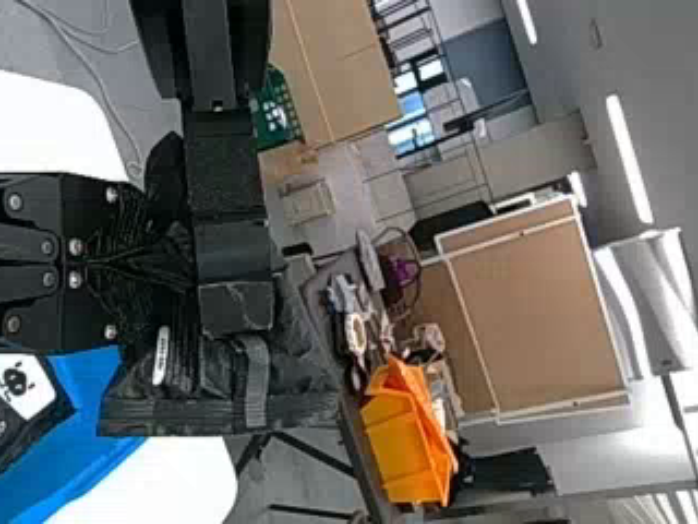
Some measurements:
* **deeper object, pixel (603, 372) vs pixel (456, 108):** pixel (456, 108)
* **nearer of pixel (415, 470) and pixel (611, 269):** pixel (415, 470)
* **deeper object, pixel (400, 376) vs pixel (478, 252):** pixel (478, 252)
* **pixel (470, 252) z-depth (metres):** 3.1
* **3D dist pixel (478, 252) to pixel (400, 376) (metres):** 2.0
